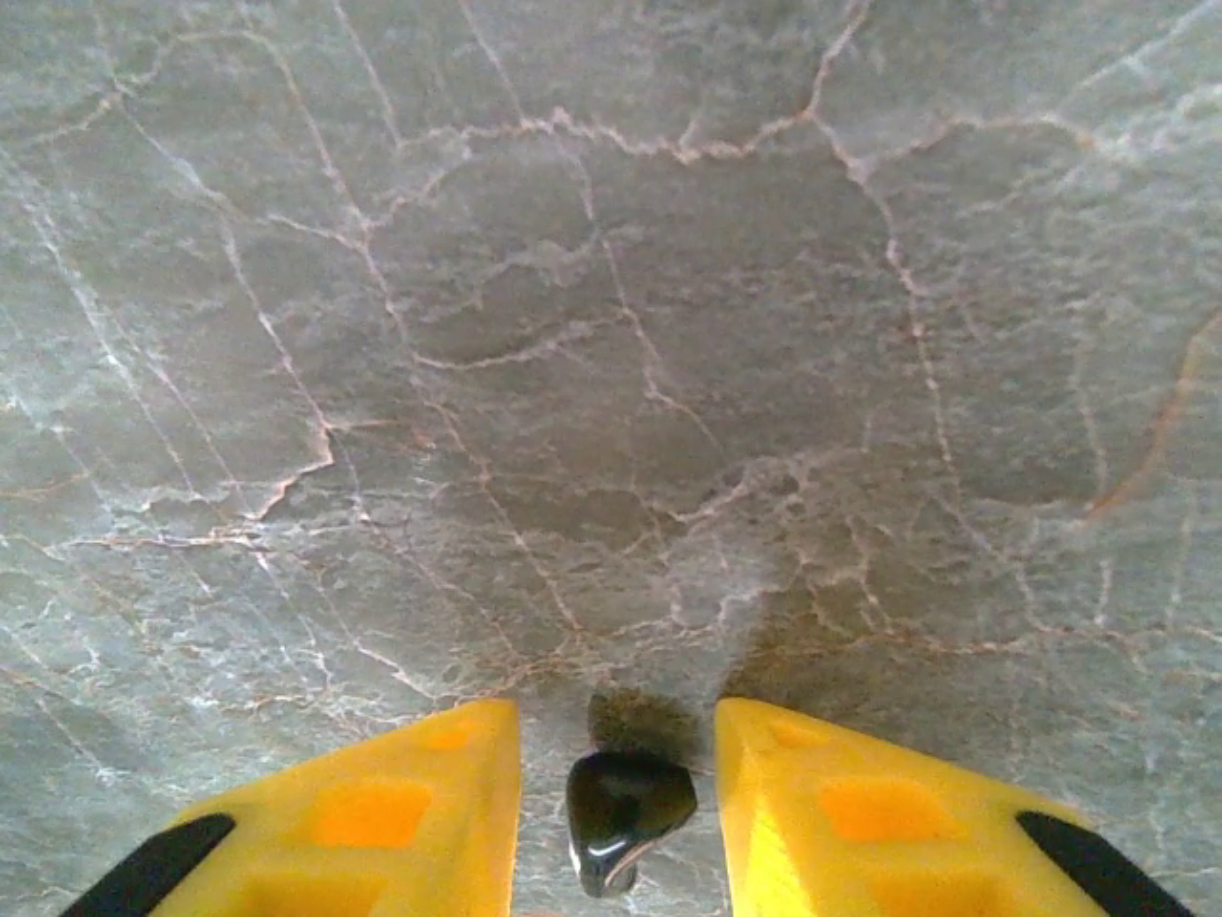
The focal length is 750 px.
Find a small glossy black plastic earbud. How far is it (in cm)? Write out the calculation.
Pixel: (623, 812)
Endpoints: (569, 827), (691, 815)
Size in pixels = √((691 − 569)² + (827 − 815)²) = 123 px
Physical size ≈ 1.6 cm
Depth = focal length × physical size / size in pixels = 750 × 1.6 / 123 = 9.8 cm
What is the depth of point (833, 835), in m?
0.061
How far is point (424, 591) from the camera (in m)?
0.090
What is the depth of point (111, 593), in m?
0.105
